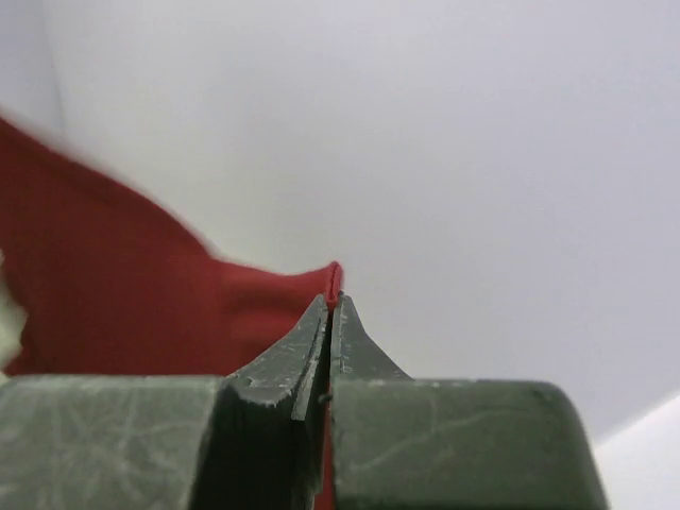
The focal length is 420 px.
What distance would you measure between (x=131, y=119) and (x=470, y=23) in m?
0.652

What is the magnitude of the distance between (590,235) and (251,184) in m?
0.523

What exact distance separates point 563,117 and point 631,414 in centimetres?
43.3

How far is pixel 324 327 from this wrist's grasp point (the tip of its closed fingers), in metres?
0.038

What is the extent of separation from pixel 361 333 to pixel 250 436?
6.4cm

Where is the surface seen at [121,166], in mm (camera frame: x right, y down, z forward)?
(-484, -185, 885)

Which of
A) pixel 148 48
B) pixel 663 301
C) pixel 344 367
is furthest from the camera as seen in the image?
pixel 148 48

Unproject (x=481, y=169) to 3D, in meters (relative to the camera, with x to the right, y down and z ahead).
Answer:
(0.167, -0.104, 0.522)

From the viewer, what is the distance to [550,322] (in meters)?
0.578

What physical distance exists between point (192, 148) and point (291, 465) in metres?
0.775

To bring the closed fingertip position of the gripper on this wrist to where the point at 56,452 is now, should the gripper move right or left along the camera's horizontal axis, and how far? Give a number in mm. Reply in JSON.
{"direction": "left", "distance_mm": 16}

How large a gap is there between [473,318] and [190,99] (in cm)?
58.4

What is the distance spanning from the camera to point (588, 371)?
0.588 metres

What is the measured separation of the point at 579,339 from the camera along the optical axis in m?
0.570

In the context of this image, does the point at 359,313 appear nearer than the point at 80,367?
No

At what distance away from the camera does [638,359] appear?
1.780 ft

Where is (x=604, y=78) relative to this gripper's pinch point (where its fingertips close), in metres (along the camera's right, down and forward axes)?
(0.262, -0.194, 0.266)

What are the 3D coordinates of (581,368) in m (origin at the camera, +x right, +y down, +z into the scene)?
(0.333, 0.164, 0.590)

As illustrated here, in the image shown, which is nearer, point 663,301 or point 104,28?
point 663,301

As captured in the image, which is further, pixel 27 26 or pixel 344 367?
pixel 27 26

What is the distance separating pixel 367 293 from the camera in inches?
28.44

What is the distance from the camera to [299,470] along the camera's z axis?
65 millimetres

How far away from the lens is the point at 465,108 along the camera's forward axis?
0.496 meters

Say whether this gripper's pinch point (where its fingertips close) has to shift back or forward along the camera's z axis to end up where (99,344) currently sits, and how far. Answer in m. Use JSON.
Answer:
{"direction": "forward", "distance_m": 0.059}

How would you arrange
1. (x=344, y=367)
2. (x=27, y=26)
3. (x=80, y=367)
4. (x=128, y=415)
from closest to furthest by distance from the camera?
(x=128, y=415) < (x=344, y=367) < (x=80, y=367) < (x=27, y=26)

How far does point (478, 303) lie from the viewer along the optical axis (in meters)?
0.622

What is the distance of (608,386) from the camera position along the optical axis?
1.915 feet
